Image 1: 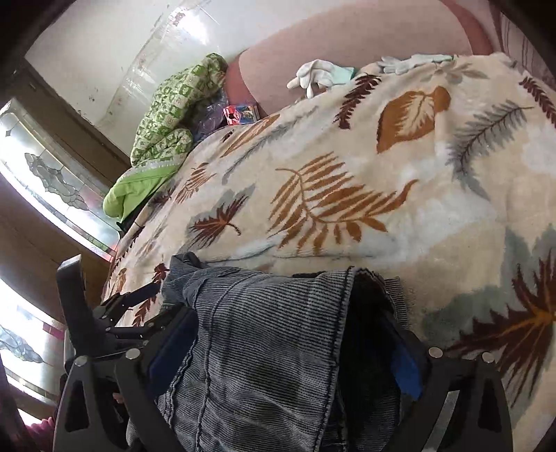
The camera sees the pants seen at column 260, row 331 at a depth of ten centimetres.
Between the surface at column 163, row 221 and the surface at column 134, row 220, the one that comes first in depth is the surface at column 163, row 221.
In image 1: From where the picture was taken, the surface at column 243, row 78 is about forty-five centimetres away.
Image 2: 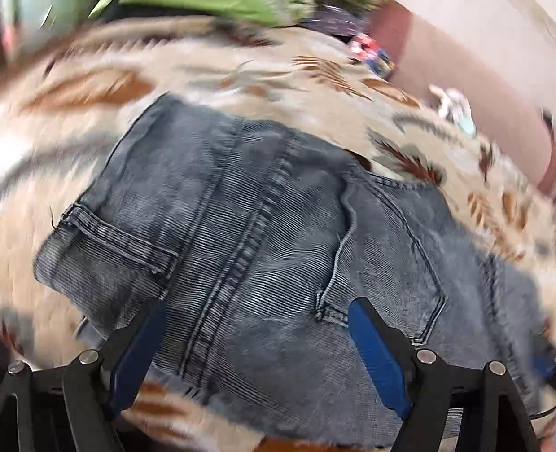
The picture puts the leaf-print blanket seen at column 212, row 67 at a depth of thirty-three centimetres.
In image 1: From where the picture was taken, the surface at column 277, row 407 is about eight centimetres away.
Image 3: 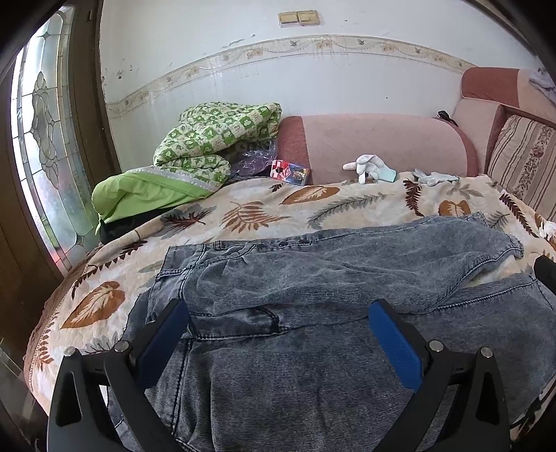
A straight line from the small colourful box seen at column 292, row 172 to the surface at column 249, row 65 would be fifty-seven centimetres long.
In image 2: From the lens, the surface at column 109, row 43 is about thirty centimetres away.
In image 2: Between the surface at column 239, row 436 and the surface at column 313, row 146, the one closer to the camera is the surface at column 239, row 436.
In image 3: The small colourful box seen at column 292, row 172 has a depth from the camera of sixty-two centimetres.
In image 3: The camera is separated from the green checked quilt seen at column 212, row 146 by fifty-seven centimetres.
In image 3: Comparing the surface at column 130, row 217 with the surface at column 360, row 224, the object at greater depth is the surface at column 130, row 217.
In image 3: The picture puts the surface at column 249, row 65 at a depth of sixty-nine centimetres.
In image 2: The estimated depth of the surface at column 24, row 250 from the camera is thirteen centimetres.
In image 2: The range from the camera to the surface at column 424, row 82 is fifty-six centimetres.
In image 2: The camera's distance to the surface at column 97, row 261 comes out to twelve centimetres.
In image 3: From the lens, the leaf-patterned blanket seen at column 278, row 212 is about forty-seven centimetres away.
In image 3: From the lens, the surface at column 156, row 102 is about seventy-seven centimetres away.
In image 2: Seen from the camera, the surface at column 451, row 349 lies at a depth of eighteen centimetres.
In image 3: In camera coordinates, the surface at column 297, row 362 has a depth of sixteen centimetres.
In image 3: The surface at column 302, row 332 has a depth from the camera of twenty centimetres.
